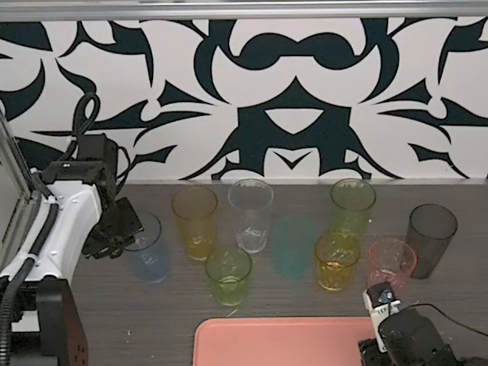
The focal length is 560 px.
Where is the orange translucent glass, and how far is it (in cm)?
(196, 205), 101.6 cm
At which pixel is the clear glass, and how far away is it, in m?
(251, 199), 1.038 m
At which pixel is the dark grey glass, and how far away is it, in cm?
(431, 228), 99.3 cm
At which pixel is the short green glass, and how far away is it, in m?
(228, 270), 1.067 m
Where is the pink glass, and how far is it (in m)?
(393, 261), 1.050 m
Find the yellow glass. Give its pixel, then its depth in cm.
(338, 256), 107.8 cm
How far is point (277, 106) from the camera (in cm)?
112.9
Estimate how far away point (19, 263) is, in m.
0.584
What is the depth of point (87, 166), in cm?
72.5
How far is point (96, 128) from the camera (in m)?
1.201
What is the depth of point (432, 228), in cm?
98.7
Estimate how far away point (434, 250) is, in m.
1.012
